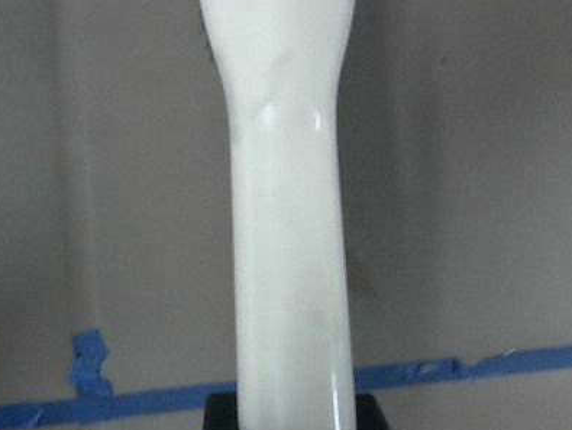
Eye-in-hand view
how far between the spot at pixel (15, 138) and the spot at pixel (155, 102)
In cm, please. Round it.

6 cm.

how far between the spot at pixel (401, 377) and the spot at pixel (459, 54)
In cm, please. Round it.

14 cm.

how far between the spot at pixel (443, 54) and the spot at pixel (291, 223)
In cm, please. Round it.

16 cm.

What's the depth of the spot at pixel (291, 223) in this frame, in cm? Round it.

15 cm.

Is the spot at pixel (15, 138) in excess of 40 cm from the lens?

Nope.

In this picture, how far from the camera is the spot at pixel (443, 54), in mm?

284 mm.

